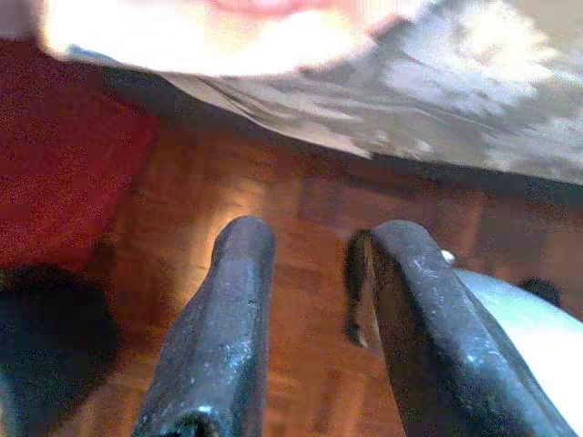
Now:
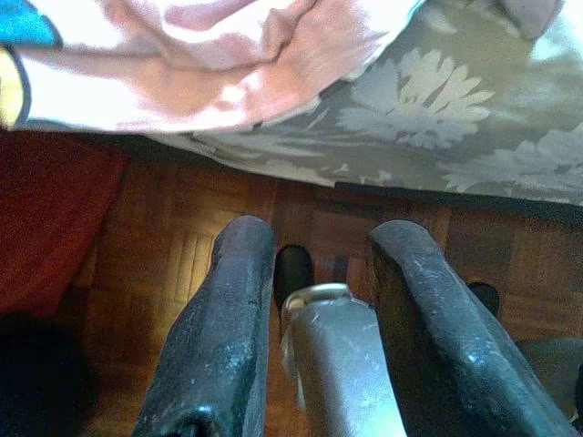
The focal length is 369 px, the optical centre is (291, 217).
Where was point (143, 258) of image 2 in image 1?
[168, 222]
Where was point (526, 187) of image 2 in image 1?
[577, 165]
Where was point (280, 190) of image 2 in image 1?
[309, 164]
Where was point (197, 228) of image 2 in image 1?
[223, 196]
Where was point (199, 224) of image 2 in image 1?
[226, 192]
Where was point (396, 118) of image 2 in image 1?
[447, 76]
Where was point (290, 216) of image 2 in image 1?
[317, 191]
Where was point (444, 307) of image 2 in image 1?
on the gripper
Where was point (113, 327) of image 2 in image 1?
[135, 288]
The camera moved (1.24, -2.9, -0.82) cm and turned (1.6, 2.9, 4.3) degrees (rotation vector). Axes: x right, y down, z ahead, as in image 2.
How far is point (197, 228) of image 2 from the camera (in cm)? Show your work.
Match in image 1: (223, 196)
Lens distortion: small
Without the rotation = (223, 196) rotated by (-1.6, -2.9, -4.3) degrees = (203, 212)
Shift in y = 212 - 228 = -16 px
Pixels from centre = 212 - 217 = -5 px
Depth = (focal length * move down - pixels from centre * move ahead) / shift = (369 * (-2.9) - (-5) * (-0.82)) / (-16) = (-1070.1 - 4.1) / (-16) = -1074.2 / (-16) = 67.1 cm
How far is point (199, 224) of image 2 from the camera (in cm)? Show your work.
Match in image 1: (226, 192)
Lens distortion: small
Without the rotation = (226, 192) rotated by (-1.6, -2.9, -4.3) degrees = (205, 208)
Shift in y = 208 - 224 = -16 px
Pixels from centre = 208 - 217 = -9 px
Depth = (focal length * move down - pixels from centre * move ahead) / shift = (369 * (-2.9) - (-9) * (-0.82)) / (-16) = (-1070.1 - 7.38) / (-16) = -1077.48 / (-16) = 67.3 cm
